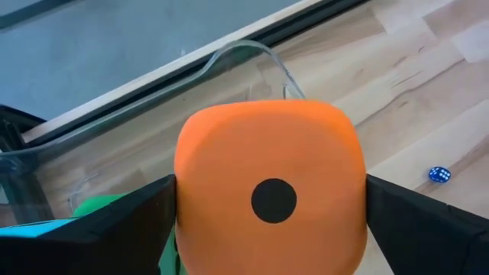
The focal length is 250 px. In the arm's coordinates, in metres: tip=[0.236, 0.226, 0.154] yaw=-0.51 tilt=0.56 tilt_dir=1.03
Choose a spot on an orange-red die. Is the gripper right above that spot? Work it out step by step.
Orange-red die: pixel (267, 199)
Where the gripper would land: (269, 182)
Error right in the image ≈ -0.002 m
Error up in the image ≈ -0.007 m
Image right, in the arm's axes = (cos(yaw), sin(yaw)) = (cos(-0.51), sin(-0.51)) = (0.873, -0.488)
Image up, in the arm's axes = (-sin(yaw), cos(yaw)) = (0.488, 0.873)
Move = error right × image right + error up × image up = -0.002 × (0.873, -0.488) + (-0.007) × (0.488, 0.873) = (-0.005, -0.005) m
Target = tip + move = (0.236, 0.226) + (-0.005, -0.005) = (0.231, 0.221) m
Length of the move = √((-0.005)² + (-0.005)²) = 0.007 m
Lined up (within 0.02 m)? 0.007 < 0.02, so yes
